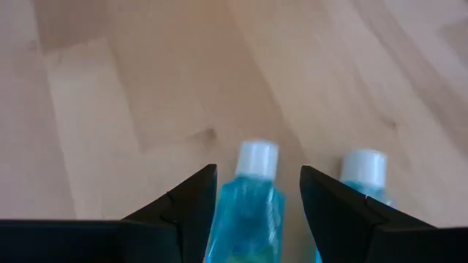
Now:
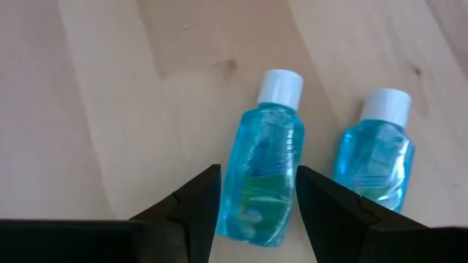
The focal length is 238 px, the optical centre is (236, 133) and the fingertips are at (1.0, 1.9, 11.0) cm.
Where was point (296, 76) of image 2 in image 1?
[270, 146]
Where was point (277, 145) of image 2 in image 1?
[258, 217]
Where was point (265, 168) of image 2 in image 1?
[247, 243]
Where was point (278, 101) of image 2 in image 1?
[255, 172]
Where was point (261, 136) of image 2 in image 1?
[241, 209]
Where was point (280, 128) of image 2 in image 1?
[259, 199]
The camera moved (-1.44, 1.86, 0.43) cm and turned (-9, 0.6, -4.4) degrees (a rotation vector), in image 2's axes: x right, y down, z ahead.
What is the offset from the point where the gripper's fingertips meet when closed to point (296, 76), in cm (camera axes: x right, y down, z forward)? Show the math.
In image 1: (270, 146)
Lens distortion: small
Without the rotation = (270, 146) rotated by (9, -0.6, 4.4) degrees = (268, 111)
Disparity in y = 111 - 76 = 35 px
Pixels from centre = 111 - 133 = -22 px
Depth = (focal length * move down - pixels from centre * move ahead) / disparity = (238 * 1.86 - (-22) * 0.43) / 35 = (442.68 - (-9.46)) / 35 = 452.14 / 35 = 12.9 cm
Right of the camera = (x - centre x) * depth / focal length = (296 - 236) * 12.9 / 238 = 3.3 cm
Down from the camera = (y - centre y) * depth / focal length = (76 - 133) * 12.9 / 238 = -3.1 cm
From the fingertips = (right, down, depth) - fingertips = (3.3, -3.1, 12.9) - (1.0, 1.9, 11.0) = (2.3, -5.0, 1.9) cm
Would closing now pinch that exact spot? no
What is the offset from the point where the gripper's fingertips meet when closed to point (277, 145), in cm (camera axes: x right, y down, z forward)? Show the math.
In image 1: (258, 217)
Lens distortion: small
Without the rotation = (258, 217) rotated by (9, -0.6, 4.4) degrees = (250, 178)
Disparity in y = 178 - 145 = 33 px
Pixels from centre = 178 - 133 = 45 px
Depth = (focal length * move down - pixels from centre * move ahead) / disparity = (238 * 1.86 - 45 * 0.43) / 33 = (442.68 - 19.35) / 33 = 423.33 / 33 = 12.8 cm
Right of the camera = (x - centre x) * depth / focal length = (277 - 236) * 12.8 / 238 = 2.2 cm
Down from the camera = (y - centre y) * depth / focal length = (145 - 133) * 12.8 / 238 = 0.6 cm
From the fingertips = (right, down, depth) - fingertips = (2.2, 0.6, 12.8) - (1.0, 1.9, 11.0) = (1.2, -1.3, 1.8) cm
Would closing now pinch that exact spot? no
